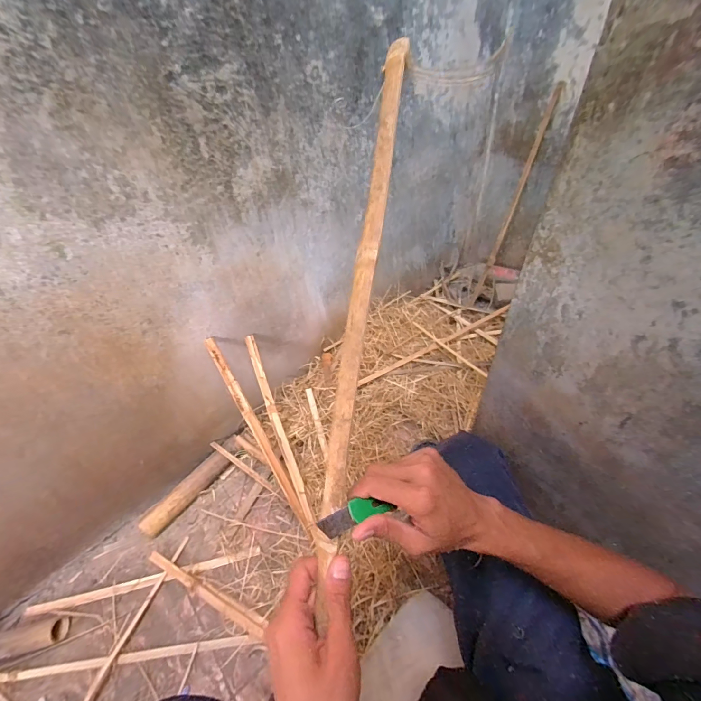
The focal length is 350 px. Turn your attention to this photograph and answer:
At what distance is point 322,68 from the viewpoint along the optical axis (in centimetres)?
73.5

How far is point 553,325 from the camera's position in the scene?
0.521m

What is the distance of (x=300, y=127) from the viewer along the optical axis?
30.53 inches

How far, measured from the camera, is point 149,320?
77.5 cm

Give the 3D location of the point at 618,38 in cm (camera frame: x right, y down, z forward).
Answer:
(24.0, -28.0, 30.5)

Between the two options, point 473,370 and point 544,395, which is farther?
point 473,370

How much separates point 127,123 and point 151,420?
664 millimetres

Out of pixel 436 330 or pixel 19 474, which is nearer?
pixel 19 474

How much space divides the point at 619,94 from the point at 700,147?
87 millimetres

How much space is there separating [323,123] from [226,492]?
3.455ft

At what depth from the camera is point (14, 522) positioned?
0.841 metres

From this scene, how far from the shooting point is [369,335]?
122.9 centimetres

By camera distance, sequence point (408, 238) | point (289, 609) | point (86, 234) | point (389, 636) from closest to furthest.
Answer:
1. point (289, 609)
2. point (86, 234)
3. point (389, 636)
4. point (408, 238)

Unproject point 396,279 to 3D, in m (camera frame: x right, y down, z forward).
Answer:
(0.176, -0.274, 1.322)

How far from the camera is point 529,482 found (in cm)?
79.3

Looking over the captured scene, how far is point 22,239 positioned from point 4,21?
286 mm

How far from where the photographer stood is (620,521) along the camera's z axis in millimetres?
652

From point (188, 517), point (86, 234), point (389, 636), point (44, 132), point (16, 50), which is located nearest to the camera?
point (16, 50)

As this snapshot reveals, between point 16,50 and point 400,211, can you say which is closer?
point 16,50

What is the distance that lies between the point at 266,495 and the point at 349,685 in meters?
0.846

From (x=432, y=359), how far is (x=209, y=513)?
848 mm

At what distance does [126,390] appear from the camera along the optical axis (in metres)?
0.819

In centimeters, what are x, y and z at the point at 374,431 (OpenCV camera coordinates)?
(7.7, 25.6, 111.1)
